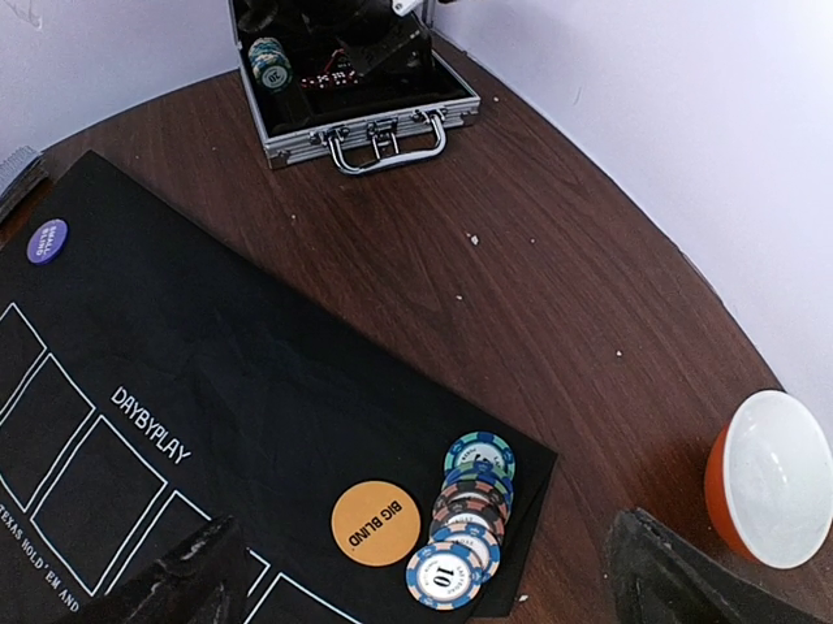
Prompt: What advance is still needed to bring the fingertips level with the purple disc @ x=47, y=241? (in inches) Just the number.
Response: 8.9

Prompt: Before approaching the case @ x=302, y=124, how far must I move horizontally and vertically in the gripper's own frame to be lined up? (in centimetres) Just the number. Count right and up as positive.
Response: [-10.2, 9.5]

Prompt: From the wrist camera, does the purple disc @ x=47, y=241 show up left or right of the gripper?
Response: left

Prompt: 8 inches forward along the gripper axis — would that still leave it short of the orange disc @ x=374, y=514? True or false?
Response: false

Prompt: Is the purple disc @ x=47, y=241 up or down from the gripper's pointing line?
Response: up

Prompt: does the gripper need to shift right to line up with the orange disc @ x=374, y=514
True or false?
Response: false

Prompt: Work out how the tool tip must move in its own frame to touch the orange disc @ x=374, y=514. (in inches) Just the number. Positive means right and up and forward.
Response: [-1.1, -4.2, 3.9]

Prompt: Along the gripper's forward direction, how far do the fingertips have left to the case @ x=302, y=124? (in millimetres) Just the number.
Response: 310

